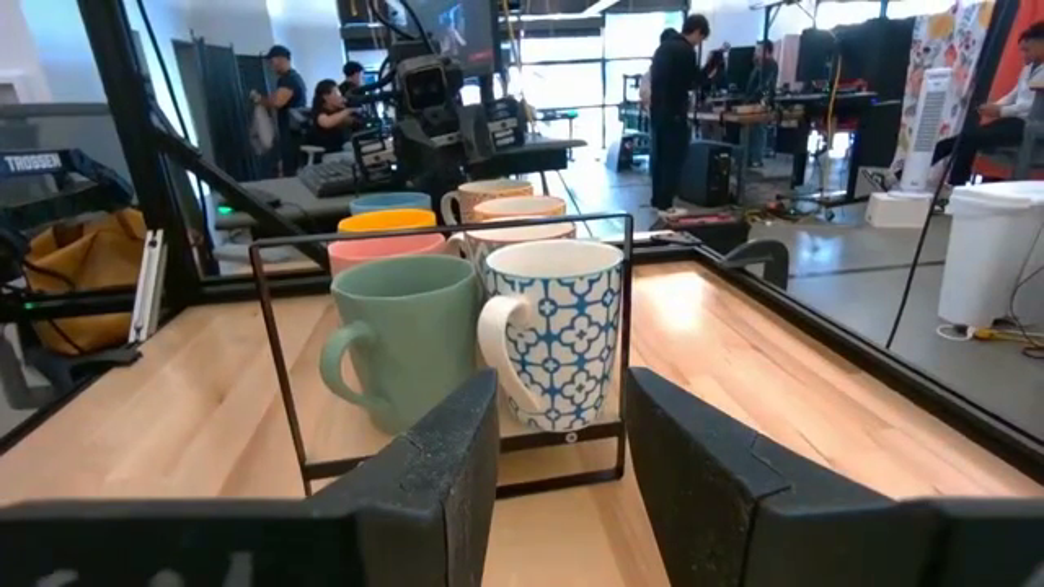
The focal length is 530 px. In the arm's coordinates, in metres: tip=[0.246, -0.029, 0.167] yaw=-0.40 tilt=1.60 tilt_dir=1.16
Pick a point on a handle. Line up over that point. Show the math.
Handle: at (506, 308)
Going straight down, the gripper lands: below the image
Gap right in the image ≈ -0.017 m
Gap up in the image ≈ 0.168 m
Image right, in the arm's axes = (cos(yaw), sin(yaw)) = (cos(-0.40), sin(-0.40)) = (0.921, -0.389)
Image up, in the arm's axes = (-sin(yaw), cos(yaw)) = (0.389, 0.921)
Move = gap right × image right + gap up × image up = -0.017 × (0.921, -0.389) + 0.168 × (0.389, 0.921) = (0.050, 0.161) m
New position = tip + move = (0.246, -0.029) + (0.050, 0.161) = (0.296, 0.132) m
Length of the move = √(0.050² + 0.161²) = 0.169 m
Lined up to begin with (within 0.02 m)? 0.169 ≥ 0.02, so no
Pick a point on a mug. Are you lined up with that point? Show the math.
Mug: at (548, 320)
Going straight down, the gripper lands: below the image
Gap right in the image ≈ 0.006 m
Gap up in the image ≈ 0.182 m
Image right, in the arm's axes = (cos(yaw), sin(yaw)) = (cos(-0.40), sin(-0.40)) = (0.921, -0.389)
Image up, in the arm's axes = (-sin(yaw), cos(yaw)) = (0.389, 0.921)
Move = gap right × image right + gap up × image up = 0.006 × (0.921, -0.389) + 0.182 × (0.389, 0.921) = (0.076, 0.165) m
New position = tip + move = (0.246, -0.029) + (0.076, 0.165) = (0.322, 0.136) m
Length of the move = √(0.076² + 0.165²) = 0.182 m
Lined up (within 0.02 m)? 0.182 ≥ 0.02, so no
